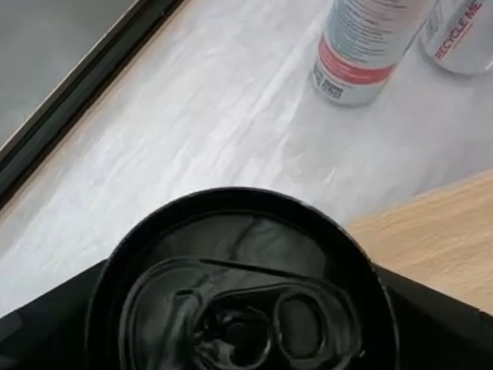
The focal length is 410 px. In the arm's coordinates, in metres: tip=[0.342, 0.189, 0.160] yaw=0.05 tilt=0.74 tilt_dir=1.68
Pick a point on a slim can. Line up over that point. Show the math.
Slim can: at (241, 308)
Going straight down, the gripper lands at: (230, 276)
Error right in the picture ≈ 0.000 m
Error up in the picture ≈ -0.014 m
Picture right, in the arm's axes = (cos(yaw), sin(yaw)) = (cos(0.05), sin(0.05)) = (0.999, 0.050)
Picture up, in the arm's axes = (-sin(yaw), cos(yaw)) = (-0.050, 0.999)
Move = error right · picture right + error up · picture up = 0.000 · (0.999, 0.050) + (-0.014) · (-0.050, 0.999) = (0.001, -0.014) m
Target = tip + move = (0.342, 0.189) + (0.001, -0.014) = (0.343, 0.175) m
Length of the move = √(0.001² + (-0.014)²) = 0.014 m
Lined up to begin with (within 0.02 m)? 0.014 < 0.02, so yes
